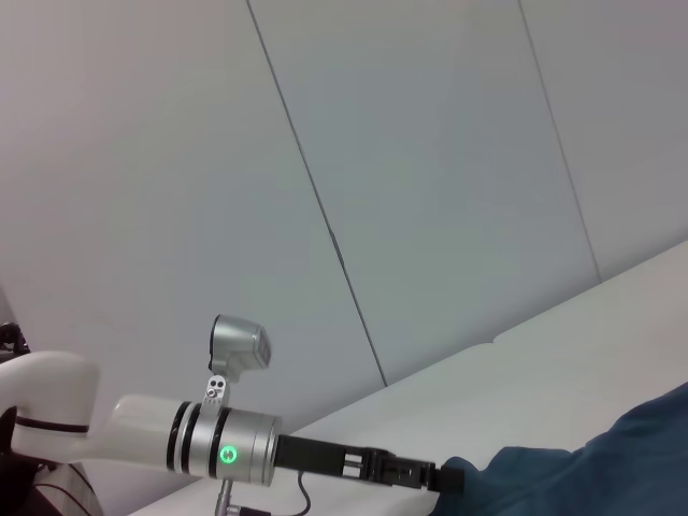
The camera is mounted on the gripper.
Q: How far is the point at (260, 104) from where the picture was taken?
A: 839 mm.
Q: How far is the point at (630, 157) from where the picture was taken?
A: 1006 mm.
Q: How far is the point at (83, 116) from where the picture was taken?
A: 786 mm.
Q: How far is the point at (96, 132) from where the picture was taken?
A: 792 mm.
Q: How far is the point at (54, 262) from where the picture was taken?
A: 783 mm.
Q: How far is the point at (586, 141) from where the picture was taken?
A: 983 mm.
